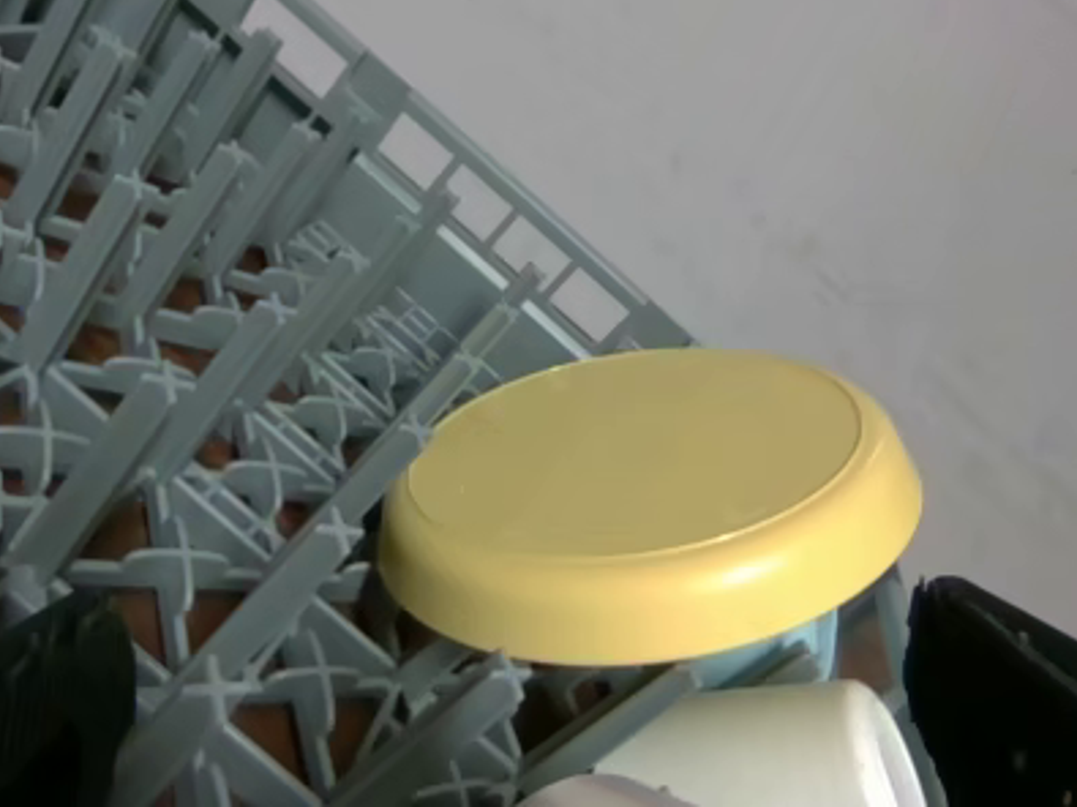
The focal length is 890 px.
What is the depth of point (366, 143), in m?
0.453
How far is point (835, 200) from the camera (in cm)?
57.5
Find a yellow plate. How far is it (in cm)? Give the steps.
Position in the image: (658, 503)
Endpoints: (382, 533), (916, 480)
Span in pixels = √((916 − 382)² + (533 − 480)²) = 537 px
Physical span ≈ 16.6 cm
Depth = focal length × physical span / span in pixels = 890 × 16.6 / 537 = 27.5 cm
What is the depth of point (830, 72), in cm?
55.3
